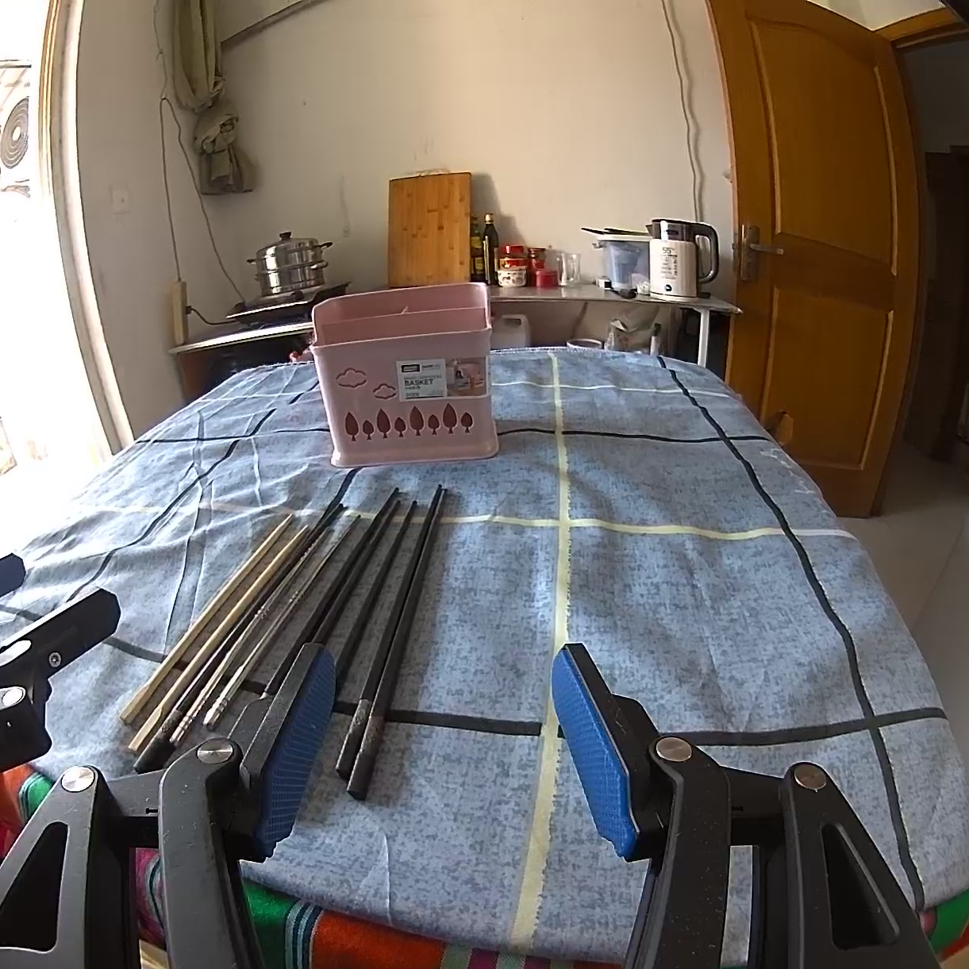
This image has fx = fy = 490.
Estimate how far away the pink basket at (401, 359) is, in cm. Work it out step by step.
Real size ≈ 13.9 cm
Opposite edges: (319, 381), (489, 369)
Apparent size = sqrt((489 - 319)^2 + (381 - 369)^2) = 170 px
Distance from the camera = focal length * real size / apparent size = 490 * 13.9 / 170 = 40.1 cm
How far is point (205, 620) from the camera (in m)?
0.26
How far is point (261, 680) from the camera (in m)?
0.23
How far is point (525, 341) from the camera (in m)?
1.58
